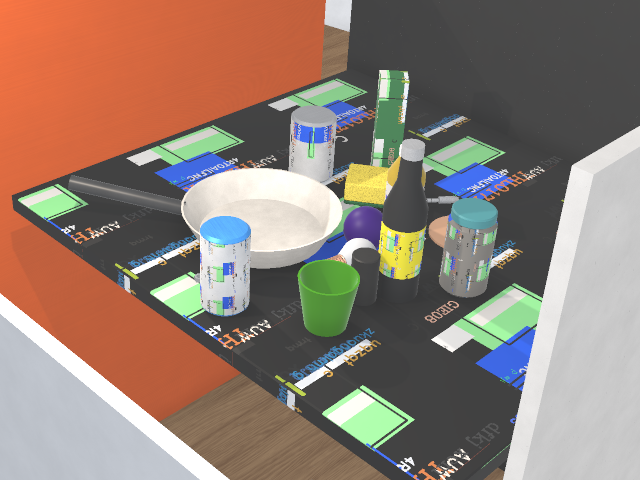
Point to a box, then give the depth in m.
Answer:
[389,117], 1.613 m

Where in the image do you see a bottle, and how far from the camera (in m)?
[403,228], 1.328 m

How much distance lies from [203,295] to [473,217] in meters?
0.374

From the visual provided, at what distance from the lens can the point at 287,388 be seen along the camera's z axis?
4.048 feet

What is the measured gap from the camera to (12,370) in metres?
1.158

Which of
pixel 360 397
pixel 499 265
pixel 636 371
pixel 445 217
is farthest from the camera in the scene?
pixel 445 217

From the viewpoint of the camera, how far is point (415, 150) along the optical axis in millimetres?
1282

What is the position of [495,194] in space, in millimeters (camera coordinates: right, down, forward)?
(290, -75, 1664)

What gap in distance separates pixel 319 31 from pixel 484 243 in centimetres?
88.8

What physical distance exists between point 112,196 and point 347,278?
393 mm

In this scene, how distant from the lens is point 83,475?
3.684 ft

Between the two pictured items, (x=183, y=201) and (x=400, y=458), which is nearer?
(x=400, y=458)

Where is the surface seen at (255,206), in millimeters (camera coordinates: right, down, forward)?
(-101, -52, 1580)

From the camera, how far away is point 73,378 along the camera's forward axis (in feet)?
3.437

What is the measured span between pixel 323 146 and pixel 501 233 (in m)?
0.315

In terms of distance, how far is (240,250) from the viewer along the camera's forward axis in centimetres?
129.3

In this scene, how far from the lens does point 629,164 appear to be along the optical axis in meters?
0.847

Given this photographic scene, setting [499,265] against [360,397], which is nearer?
[360,397]

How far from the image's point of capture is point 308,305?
51.04 inches
